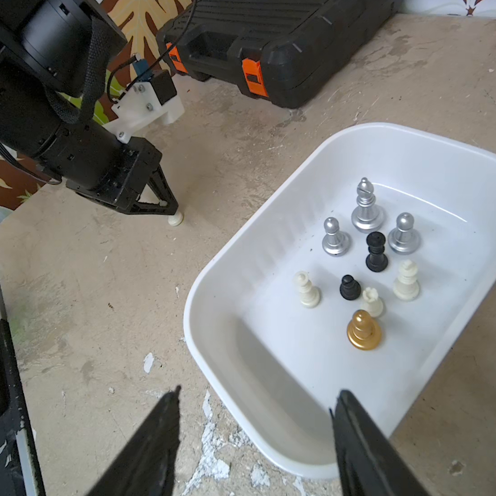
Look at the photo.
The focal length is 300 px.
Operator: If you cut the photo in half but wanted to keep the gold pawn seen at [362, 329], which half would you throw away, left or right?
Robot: Left
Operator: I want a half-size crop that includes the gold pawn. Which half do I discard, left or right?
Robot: Left
